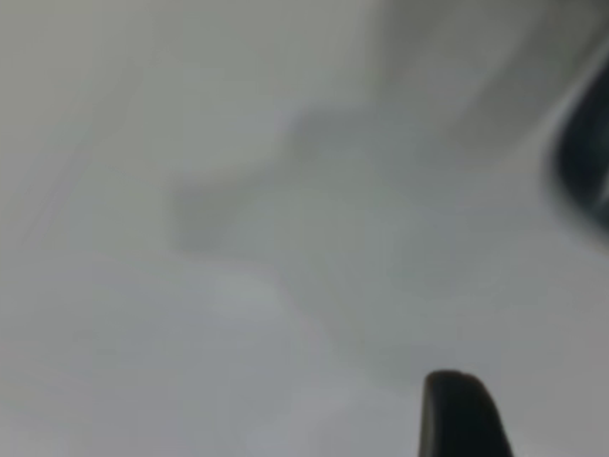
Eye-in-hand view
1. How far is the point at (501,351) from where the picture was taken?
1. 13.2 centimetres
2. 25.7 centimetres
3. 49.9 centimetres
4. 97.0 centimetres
2. 25.7 centimetres
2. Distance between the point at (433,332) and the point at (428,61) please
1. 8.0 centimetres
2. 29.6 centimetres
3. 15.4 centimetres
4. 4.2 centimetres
1. 8.0 centimetres
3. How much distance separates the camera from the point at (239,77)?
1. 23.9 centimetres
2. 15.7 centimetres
1. 23.9 centimetres
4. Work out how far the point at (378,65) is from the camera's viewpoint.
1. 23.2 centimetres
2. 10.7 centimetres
1. 23.2 centimetres
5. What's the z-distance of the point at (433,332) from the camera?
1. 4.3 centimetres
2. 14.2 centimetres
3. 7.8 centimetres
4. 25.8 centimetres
4. 25.8 centimetres
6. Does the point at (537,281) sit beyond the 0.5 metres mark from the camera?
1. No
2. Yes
1. No
